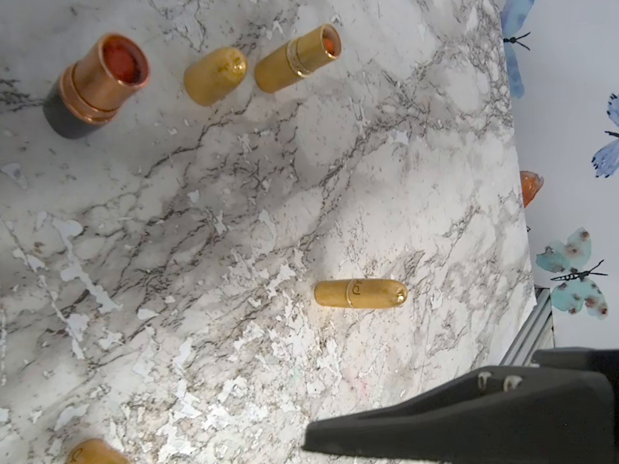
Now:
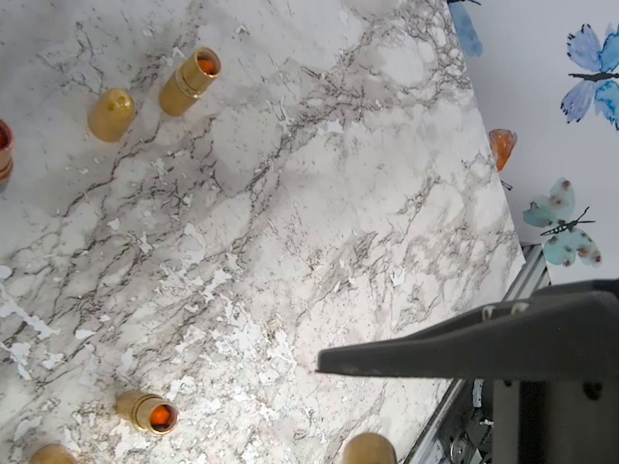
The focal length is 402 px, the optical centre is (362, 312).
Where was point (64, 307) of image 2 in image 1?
[130, 280]
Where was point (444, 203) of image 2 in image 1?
[481, 233]
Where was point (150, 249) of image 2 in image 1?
[224, 230]
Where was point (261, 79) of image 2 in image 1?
[347, 73]
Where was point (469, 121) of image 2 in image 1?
[508, 158]
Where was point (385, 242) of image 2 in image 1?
[430, 263]
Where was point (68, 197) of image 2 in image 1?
[152, 156]
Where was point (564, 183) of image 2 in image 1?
[583, 233]
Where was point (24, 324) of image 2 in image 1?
[86, 293]
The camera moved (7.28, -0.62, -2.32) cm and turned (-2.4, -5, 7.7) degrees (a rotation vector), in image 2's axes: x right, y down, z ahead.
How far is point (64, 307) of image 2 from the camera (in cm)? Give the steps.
In image 1: (130, 280)
Lens distortion: small
Without the rotation = (130, 280) rotated by (2.4, 5, -7.7) degrees = (171, 293)
Shift in x = 171 - 64 = 107 px
Pixels from centre = 171 - 362 = -191 px
Depth = (focal length * move right - pixels from centre * move ahead) / shift = (402 * 7.28 - (-191) * (-2.32)) / 107 = (2926.56 - 443.12) / 107 = 2483.44 / 107 = 23.2 cm
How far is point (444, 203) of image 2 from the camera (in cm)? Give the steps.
In image 1: (481, 233)
Lens distortion: small, but non-square pixels can throw off triangulation
Depth by eye ≈ 50.7 cm
